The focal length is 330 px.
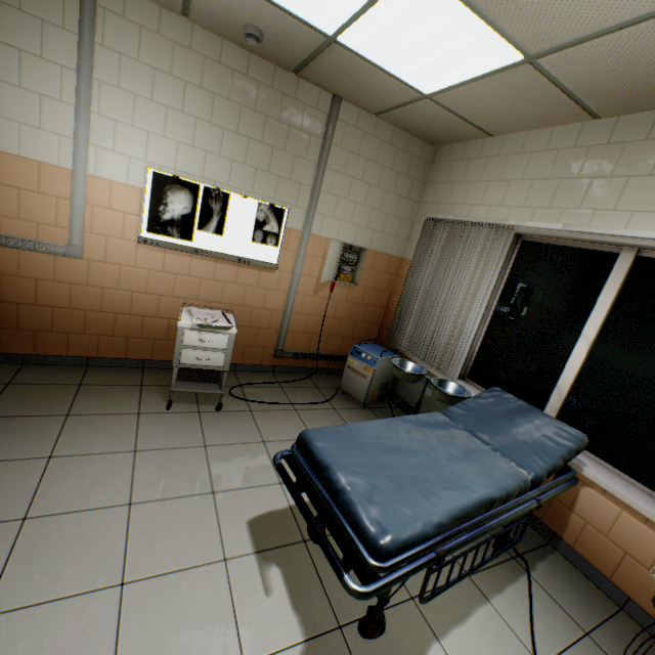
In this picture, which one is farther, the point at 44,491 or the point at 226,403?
the point at 226,403

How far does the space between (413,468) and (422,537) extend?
40cm

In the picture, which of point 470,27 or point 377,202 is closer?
point 470,27

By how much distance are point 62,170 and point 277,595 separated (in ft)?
11.7

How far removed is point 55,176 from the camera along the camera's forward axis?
2.79 metres

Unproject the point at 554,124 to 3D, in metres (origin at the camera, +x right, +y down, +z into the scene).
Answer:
(2.00, -1.79, 2.89)

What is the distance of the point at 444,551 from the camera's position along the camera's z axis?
151cm

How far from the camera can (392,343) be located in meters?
4.44

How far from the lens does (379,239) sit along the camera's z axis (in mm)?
4359

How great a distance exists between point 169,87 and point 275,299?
7.35 feet

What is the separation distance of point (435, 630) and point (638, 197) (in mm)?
3161

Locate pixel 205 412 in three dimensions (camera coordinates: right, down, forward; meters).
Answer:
(-1.17, 0.82, 3.13)

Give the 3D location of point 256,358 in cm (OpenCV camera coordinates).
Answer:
(-91, 40, 419)

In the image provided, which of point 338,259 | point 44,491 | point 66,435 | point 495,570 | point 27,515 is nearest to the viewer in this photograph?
point 27,515

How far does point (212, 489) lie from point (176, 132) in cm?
309

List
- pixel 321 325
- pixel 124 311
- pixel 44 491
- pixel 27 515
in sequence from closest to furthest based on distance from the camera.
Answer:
pixel 27 515, pixel 44 491, pixel 124 311, pixel 321 325

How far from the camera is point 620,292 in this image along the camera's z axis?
2564mm

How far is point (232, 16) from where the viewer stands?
257cm

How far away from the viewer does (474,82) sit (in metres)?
2.58

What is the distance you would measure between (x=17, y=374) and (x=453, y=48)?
4.42 meters

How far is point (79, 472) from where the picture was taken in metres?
2.17

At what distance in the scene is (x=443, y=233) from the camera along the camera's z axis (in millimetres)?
3840

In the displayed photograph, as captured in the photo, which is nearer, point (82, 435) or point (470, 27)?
point (470, 27)
